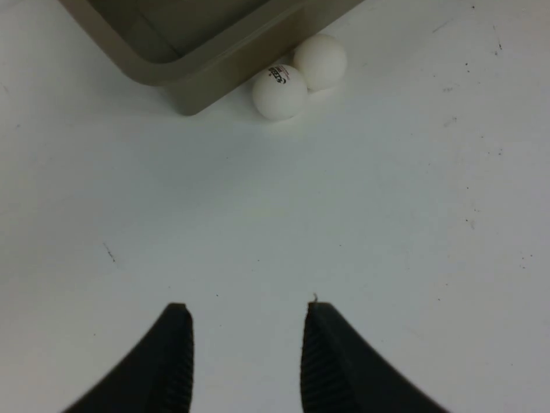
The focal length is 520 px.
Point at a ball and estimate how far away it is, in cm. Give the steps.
Location: (319, 60)
Edge pixels: (307, 38), (336, 84)
Apparent span = √((336 − 307)² + (84 − 38)²) = 54 px
Physical span ≈ 4.0 cm
Distance = focal length × physical span ÷ apparent span = 520 × 4.0 ÷ 54 = 38.5 cm
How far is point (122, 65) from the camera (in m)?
0.332
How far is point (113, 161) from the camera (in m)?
0.397
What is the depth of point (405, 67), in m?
0.416
